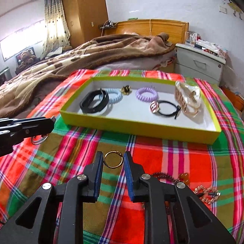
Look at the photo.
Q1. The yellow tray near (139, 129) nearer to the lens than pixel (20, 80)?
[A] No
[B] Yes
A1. [B]

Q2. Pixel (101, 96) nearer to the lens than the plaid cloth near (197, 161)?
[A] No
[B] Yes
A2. [A]

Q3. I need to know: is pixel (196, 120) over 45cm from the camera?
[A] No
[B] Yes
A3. [A]

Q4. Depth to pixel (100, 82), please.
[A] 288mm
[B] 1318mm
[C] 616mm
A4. [A]

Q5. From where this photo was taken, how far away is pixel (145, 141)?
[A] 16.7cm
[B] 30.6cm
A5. [A]

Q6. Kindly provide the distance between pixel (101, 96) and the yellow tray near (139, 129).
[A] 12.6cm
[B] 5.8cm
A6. [A]

